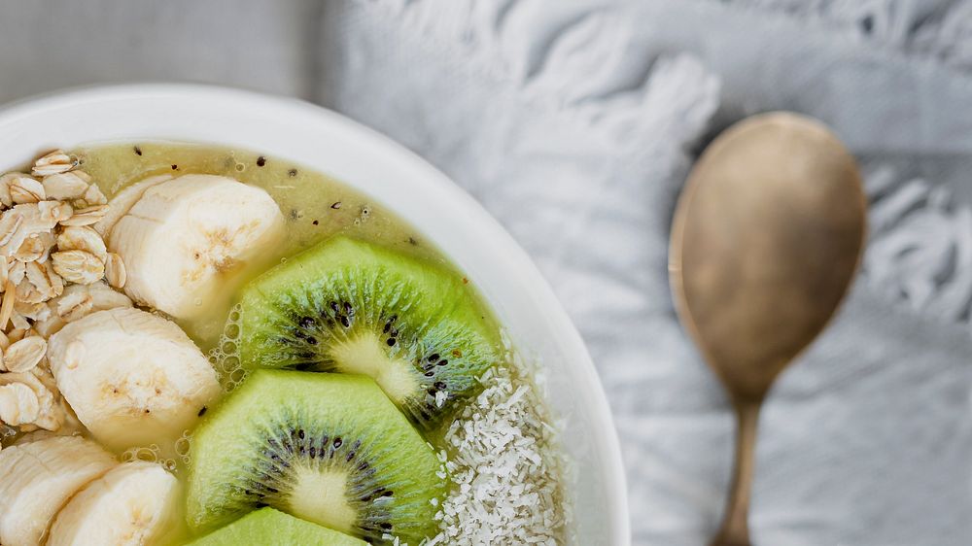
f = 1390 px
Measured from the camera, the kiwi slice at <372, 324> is 246 millimeters away.
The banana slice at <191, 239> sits 237 millimeters from the camera.
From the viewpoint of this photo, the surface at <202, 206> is 236 millimeters away.
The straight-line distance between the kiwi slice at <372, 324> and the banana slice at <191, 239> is 35 millimeters.
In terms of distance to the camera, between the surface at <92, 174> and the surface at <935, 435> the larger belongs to the surface at <935, 435>.
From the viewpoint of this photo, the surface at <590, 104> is 279 millimeters away.
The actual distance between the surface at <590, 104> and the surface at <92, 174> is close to 98 millimeters.
